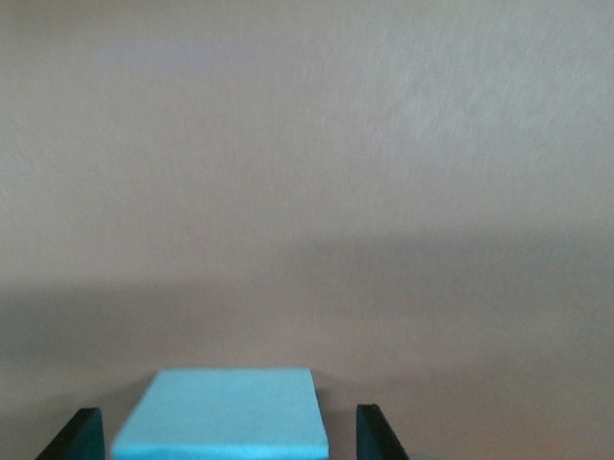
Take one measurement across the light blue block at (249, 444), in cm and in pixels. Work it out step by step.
True size ≈ 6.1 cm
Edges: (114, 444), (327, 444)
Apparent size = 327 − 114 = 213 px
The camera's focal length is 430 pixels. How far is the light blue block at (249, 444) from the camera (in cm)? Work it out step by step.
Distance from the camera = focal length × true size / apparent size = 430 × 6.1 / 213 = 12.3 cm
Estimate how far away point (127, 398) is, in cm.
18.2
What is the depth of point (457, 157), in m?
0.168
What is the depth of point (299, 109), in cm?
16.7
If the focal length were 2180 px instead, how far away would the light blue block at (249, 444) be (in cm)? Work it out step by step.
Distance from the camera = focal length × true size / apparent size = 2180 × 6.1 / 213 = 62.4 cm
